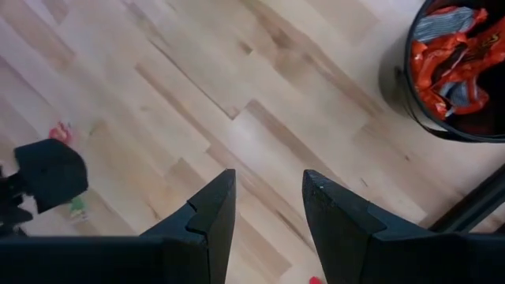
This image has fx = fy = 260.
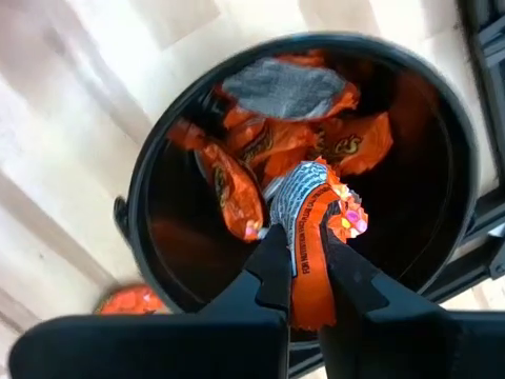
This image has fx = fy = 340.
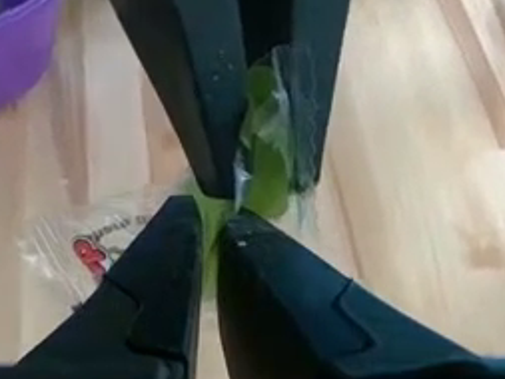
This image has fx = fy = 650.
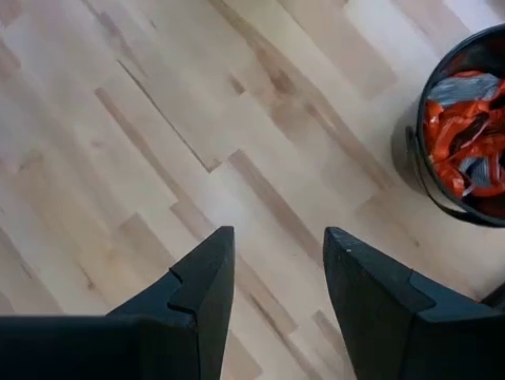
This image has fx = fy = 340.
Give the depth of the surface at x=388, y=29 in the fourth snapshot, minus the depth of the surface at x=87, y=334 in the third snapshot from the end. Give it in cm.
32.4

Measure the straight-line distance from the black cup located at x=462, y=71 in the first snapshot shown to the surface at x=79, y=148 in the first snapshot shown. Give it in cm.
50.3

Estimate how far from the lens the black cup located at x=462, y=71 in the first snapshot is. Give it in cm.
26.9

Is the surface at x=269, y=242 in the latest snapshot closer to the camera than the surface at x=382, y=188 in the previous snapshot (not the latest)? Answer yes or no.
yes

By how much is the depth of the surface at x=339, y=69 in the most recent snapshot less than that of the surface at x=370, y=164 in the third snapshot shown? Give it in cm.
15.7

